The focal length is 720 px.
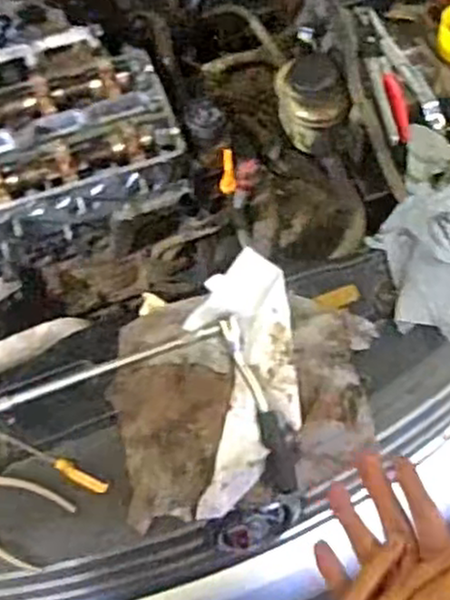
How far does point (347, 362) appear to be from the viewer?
0.831 metres

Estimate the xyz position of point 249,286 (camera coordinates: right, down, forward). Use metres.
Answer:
(0.030, -0.017, 0.825)

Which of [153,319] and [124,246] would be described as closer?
[153,319]

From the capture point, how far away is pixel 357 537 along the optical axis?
521 mm

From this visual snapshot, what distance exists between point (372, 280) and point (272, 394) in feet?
0.639

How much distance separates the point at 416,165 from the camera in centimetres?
94.9

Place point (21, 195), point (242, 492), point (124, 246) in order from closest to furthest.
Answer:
point (242, 492), point (21, 195), point (124, 246)

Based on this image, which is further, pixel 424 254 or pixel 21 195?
pixel 21 195

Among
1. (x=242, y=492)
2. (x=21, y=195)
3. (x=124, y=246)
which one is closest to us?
(x=242, y=492)

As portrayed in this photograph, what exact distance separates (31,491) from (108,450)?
9.1 centimetres

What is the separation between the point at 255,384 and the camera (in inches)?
31.95

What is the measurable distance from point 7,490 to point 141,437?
0.153 metres

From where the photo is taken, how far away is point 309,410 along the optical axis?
0.821m

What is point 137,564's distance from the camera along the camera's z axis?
0.833 meters

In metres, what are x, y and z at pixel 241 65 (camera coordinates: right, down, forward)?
(0.029, -0.390, 1.181)

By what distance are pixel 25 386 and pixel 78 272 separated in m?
0.433

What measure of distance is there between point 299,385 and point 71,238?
1.646ft

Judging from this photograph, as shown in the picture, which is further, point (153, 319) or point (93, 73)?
point (93, 73)

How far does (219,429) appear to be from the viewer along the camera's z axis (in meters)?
0.783

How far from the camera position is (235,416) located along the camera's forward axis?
0.790m

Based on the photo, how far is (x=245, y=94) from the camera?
1.178 meters

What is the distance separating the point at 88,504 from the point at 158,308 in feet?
0.735

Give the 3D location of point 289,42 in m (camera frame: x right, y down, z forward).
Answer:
(0.107, -0.421, 1.151)
